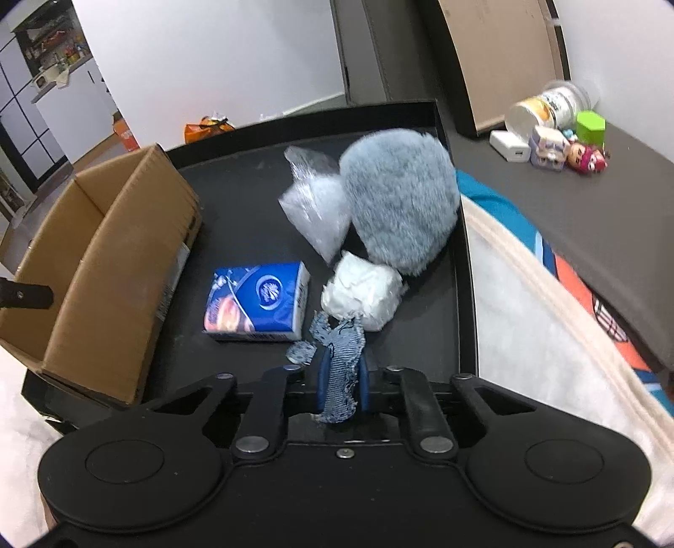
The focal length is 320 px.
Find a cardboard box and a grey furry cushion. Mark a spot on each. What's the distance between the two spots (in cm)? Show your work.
Cardboard box: at (110, 248), depth ≈ 17.8 cm
Grey furry cushion: at (399, 175), depth ≈ 16.6 cm
Gap in the image plane ≈ 20.0 cm
Depth gap = 17.8 - 16.6 = 1.2 cm
Straight-line distance = sqrt(gap in the image plane^2 + depth gap^2) = sqrt(20.0^2 + 1.2^2) = 20.0 cm
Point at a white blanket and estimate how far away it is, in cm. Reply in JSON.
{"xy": [544, 349], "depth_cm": 16.6}
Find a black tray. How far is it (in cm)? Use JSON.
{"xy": [237, 172], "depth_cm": 31.8}
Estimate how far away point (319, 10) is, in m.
0.910
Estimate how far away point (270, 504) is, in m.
0.041
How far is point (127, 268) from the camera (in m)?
0.192
